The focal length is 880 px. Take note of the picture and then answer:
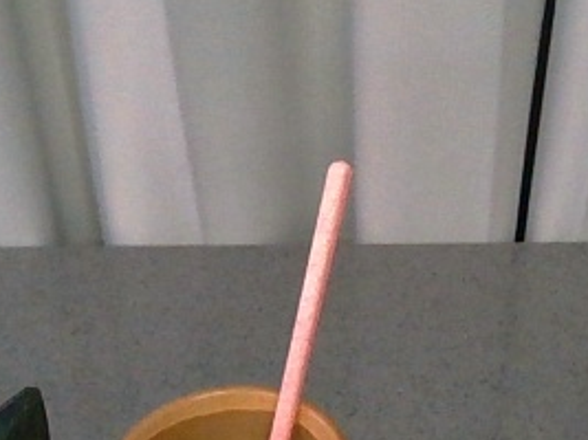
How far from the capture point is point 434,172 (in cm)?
63.6

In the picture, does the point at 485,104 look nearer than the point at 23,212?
Yes

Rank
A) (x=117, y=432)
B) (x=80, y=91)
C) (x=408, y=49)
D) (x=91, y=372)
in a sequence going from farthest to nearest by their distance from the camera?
(x=80, y=91), (x=408, y=49), (x=91, y=372), (x=117, y=432)

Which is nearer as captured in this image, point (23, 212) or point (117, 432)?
point (117, 432)

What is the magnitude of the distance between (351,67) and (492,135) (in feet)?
0.363

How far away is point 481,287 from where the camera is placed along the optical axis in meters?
0.615

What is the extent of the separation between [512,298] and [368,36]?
0.204 m

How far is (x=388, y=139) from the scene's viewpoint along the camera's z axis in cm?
62.5

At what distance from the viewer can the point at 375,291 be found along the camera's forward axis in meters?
0.614

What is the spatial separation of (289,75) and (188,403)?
35.0 centimetres

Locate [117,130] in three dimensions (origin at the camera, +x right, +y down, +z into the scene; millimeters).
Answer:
(-127, -64, 635)

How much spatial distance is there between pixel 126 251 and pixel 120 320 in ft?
0.283

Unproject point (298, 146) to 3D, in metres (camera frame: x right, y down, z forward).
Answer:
(0.004, -0.055, 0.658)

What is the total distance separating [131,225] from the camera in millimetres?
680

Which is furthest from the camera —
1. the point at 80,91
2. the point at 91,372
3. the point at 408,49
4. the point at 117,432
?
the point at 80,91

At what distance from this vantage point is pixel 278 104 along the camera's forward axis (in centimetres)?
62.9

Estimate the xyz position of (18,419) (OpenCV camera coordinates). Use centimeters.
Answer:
(-2.9, 2.1, 9.3)

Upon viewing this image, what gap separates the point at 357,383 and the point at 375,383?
0.011m

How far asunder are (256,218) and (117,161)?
0.112 metres

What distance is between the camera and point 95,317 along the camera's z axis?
0.596 meters

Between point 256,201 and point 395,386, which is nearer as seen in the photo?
point 395,386

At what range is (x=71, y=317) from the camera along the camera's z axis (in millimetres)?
597

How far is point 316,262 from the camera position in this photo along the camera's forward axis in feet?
1.014
